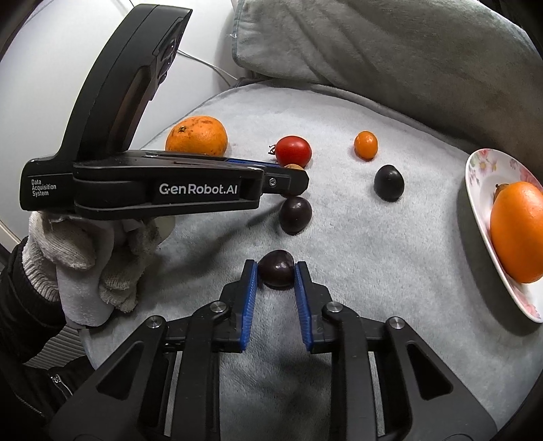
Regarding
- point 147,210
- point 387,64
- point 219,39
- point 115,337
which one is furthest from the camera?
point 219,39

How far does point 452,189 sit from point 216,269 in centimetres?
21.5

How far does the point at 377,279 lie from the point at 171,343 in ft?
0.387

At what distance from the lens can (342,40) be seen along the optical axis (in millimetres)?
191

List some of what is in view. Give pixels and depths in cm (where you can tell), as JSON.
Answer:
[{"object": "flowered plate", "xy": [482, 190]}, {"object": "dark plum-like fruit", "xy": [276, 268], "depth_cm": 11.7}, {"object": "orange", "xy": [518, 231]}]

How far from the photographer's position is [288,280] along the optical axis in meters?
0.118

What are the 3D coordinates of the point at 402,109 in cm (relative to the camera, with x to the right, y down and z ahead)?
(17.2, -13.9, 21.2)

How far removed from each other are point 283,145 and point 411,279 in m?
0.148

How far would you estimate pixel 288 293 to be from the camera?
12.2cm

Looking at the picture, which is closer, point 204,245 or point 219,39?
point 204,245

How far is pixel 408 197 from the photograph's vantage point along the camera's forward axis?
0.479 ft

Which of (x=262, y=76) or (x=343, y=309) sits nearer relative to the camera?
(x=343, y=309)

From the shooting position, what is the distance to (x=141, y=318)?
122 mm

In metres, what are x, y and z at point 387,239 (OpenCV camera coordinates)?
(0.080, 0.018, 0.130)

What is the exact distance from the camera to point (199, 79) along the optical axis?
1.059 feet

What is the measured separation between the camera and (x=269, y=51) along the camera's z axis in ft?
0.922

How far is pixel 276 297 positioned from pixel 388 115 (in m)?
0.259

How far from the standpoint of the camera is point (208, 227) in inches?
6.52
